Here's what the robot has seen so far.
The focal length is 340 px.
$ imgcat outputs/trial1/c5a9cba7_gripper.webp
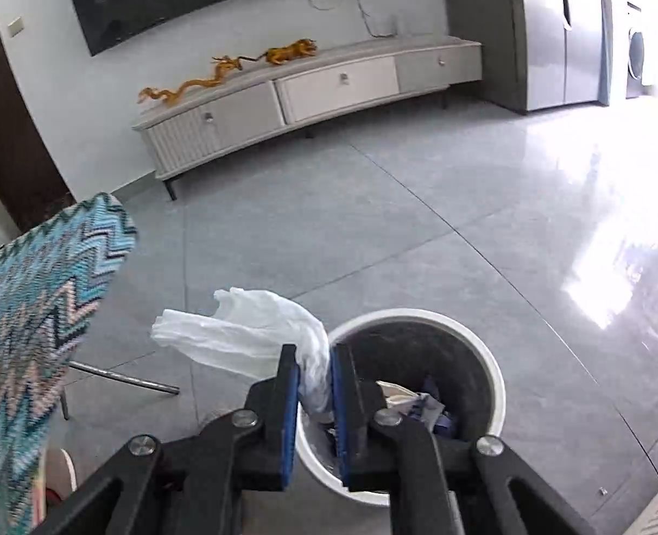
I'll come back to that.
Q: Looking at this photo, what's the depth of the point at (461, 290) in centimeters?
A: The distance between the lens and the point at (461, 290) is 74.7 centimetres.
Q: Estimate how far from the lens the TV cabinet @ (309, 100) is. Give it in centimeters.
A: The TV cabinet @ (309, 100) is at a depth of 136.8 centimetres.
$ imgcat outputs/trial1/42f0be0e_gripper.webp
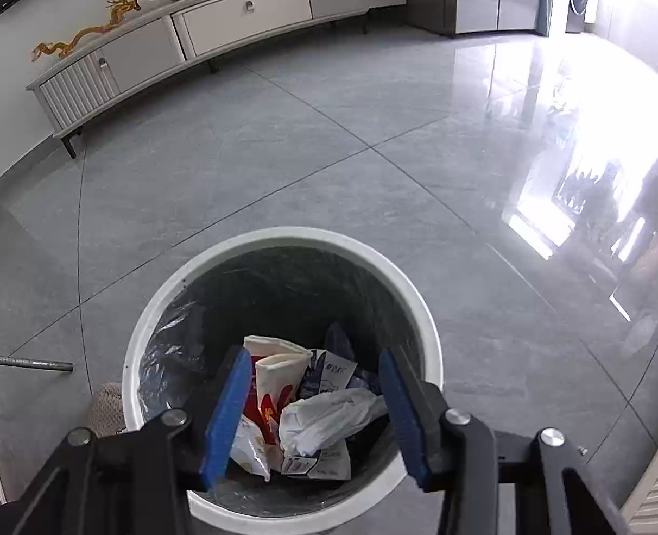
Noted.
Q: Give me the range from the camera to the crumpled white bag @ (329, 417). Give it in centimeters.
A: Looking through the camera, the crumpled white bag @ (329, 417) is about 25.9 centimetres away.
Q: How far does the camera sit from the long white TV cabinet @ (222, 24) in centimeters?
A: The range from the camera to the long white TV cabinet @ (222, 24) is 103.8 centimetres.
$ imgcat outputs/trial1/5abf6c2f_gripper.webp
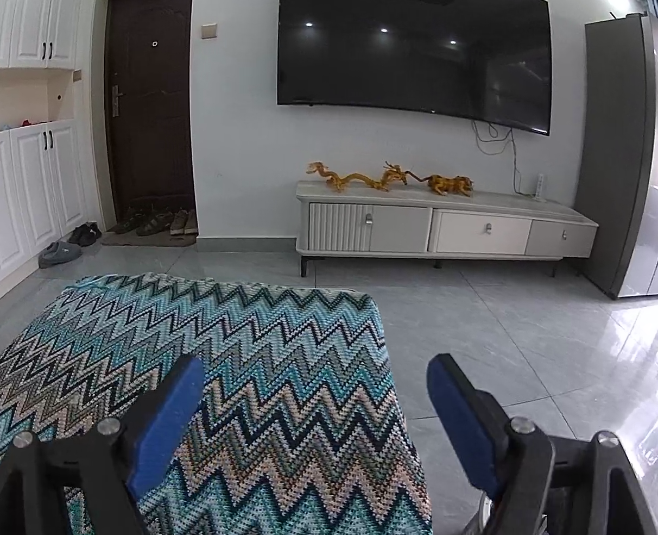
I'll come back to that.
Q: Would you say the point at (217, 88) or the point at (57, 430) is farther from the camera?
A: Between the point at (57, 430) and the point at (217, 88), the one that lies farther from the camera is the point at (217, 88).
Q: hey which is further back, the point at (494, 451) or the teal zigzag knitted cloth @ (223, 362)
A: Of the two, the point at (494, 451) and the teal zigzag knitted cloth @ (223, 362), the farther is the teal zigzag knitted cloth @ (223, 362).
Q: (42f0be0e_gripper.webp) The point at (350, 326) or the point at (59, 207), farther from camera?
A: Of the two, the point at (350, 326) and the point at (59, 207), the farther is the point at (59, 207).
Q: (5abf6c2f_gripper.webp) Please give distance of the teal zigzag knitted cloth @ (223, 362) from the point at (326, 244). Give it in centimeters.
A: Taking depth into account, the teal zigzag knitted cloth @ (223, 362) and the point at (326, 244) are 117.3 centimetres apart.
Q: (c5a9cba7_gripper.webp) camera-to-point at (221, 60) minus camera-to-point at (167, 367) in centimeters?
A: Measured from the camera, the point at (221, 60) sits behind the point at (167, 367) by 50.8 centimetres.
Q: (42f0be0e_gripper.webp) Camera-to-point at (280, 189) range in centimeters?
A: The point at (280, 189) appears at a camera distance of 72.0 centimetres.
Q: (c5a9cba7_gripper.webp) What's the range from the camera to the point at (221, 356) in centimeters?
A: The point at (221, 356) sits 13.5 centimetres from the camera.
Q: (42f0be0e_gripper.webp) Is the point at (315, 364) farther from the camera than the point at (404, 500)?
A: no
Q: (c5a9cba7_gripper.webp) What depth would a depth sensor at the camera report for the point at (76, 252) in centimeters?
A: The camera's distance to the point at (76, 252) comes out to 31.1 centimetres.
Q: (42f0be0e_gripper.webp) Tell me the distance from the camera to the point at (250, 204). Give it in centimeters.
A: The point at (250, 204) has a depth from the camera of 70.2 centimetres.
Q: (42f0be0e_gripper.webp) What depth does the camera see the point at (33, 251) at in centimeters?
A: The point at (33, 251) lies at roughly 73.4 centimetres from the camera.
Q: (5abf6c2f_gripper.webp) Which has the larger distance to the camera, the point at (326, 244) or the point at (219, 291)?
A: Measured from the camera, the farther of the point at (326, 244) and the point at (219, 291) is the point at (326, 244).
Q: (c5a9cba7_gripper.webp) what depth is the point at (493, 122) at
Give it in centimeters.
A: The point at (493, 122) lies at roughly 141.2 centimetres from the camera.
